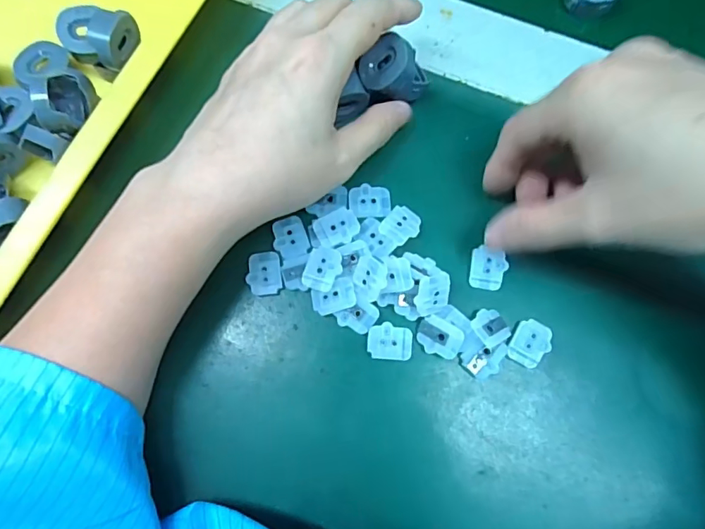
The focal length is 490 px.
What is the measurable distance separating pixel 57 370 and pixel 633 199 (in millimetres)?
214

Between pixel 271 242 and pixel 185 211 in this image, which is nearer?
pixel 185 211

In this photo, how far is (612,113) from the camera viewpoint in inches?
6.55

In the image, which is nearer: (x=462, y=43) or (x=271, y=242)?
(x=271, y=242)

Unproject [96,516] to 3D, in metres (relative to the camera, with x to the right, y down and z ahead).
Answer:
(-0.098, 0.096, 0.181)

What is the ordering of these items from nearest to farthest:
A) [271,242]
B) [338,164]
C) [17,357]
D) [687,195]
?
[687,195], [17,357], [338,164], [271,242]

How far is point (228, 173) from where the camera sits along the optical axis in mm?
196

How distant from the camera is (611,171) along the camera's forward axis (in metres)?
0.17

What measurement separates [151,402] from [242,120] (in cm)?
13.6

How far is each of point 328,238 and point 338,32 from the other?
0.09 metres

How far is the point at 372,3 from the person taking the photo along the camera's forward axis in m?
0.22

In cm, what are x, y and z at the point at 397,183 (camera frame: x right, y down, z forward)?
(2.4, -4.3, 25.8)

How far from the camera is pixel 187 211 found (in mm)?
192

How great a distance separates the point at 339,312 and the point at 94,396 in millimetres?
111

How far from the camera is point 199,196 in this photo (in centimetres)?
19.4

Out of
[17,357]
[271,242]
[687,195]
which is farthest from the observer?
[271,242]

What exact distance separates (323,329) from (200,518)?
9.7 cm

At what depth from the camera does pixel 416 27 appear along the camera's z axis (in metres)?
0.28

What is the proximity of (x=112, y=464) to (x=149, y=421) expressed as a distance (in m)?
0.04

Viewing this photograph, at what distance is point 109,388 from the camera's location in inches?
7.32

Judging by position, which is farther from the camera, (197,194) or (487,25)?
(487,25)

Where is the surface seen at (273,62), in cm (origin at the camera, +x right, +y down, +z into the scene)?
(-3.3, -8.4, 20.0)

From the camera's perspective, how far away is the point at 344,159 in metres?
0.22
